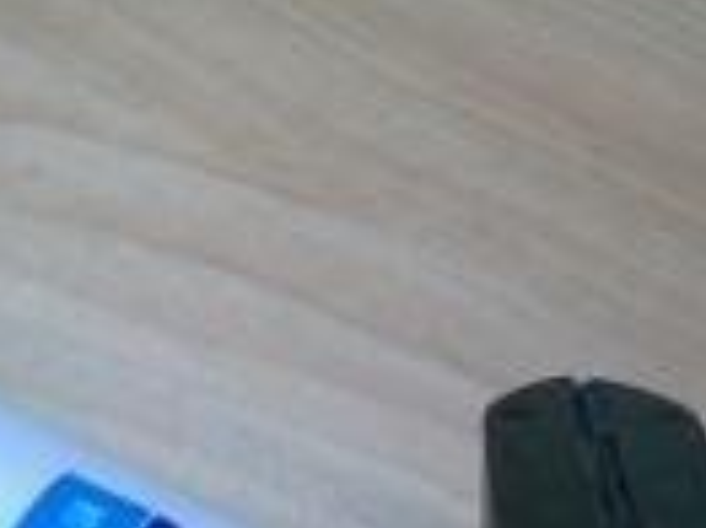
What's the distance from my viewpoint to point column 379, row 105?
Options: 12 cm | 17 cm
17 cm
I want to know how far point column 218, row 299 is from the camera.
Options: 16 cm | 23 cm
16 cm
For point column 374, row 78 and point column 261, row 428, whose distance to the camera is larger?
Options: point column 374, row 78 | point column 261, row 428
point column 374, row 78
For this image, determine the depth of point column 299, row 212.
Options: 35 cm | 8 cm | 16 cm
16 cm
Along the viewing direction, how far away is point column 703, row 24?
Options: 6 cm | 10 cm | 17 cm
17 cm
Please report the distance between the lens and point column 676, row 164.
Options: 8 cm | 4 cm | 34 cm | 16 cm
16 cm
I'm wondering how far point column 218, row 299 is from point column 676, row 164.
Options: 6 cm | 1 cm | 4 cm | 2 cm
6 cm
